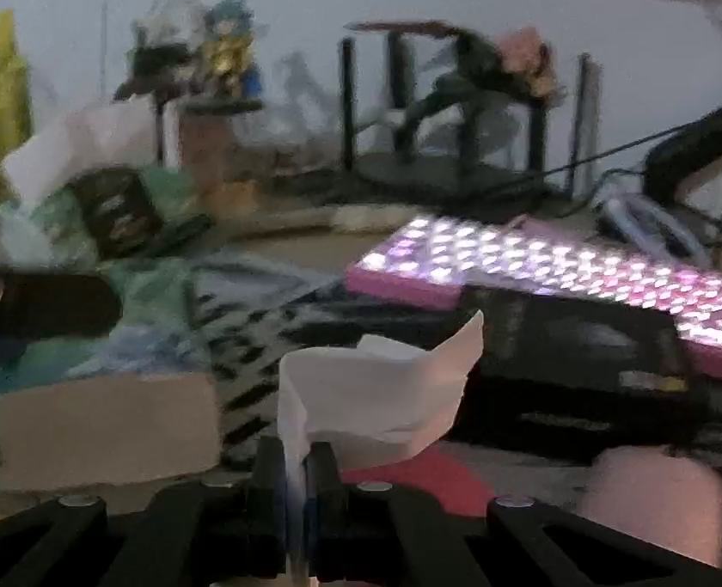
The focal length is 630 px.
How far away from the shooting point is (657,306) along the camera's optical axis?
374 mm

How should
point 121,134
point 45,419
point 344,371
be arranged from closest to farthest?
point 344,371
point 45,419
point 121,134

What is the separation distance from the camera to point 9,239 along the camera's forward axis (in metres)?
0.441

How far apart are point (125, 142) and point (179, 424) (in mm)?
286

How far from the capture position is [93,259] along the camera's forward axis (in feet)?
1.407

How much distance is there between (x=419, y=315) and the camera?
410 millimetres

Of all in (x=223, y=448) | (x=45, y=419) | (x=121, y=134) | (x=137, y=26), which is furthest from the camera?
(x=137, y=26)

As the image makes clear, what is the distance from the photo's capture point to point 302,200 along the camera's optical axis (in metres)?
0.629

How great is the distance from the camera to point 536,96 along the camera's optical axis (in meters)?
0.646

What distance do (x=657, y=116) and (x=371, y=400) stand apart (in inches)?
23.47

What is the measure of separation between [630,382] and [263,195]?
0.458m

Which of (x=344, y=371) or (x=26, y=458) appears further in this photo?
(x=26, y=458)

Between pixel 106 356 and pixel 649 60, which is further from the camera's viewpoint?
pixel 649 60

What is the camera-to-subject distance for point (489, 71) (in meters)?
0.640

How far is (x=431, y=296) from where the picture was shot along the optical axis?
0.414 meters

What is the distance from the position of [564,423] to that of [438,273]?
0.166m

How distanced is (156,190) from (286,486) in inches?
15.95

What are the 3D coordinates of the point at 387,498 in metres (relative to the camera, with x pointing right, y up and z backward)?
(0.004, -0.031, -0.094)

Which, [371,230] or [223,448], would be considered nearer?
[223,448]

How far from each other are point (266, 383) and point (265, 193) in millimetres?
347

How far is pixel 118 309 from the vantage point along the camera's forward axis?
0.173m

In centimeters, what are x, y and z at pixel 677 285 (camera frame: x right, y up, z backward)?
(21.5, 0.6, -39.8)

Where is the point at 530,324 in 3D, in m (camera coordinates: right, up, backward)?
(0.088, -0.016, -0.323)
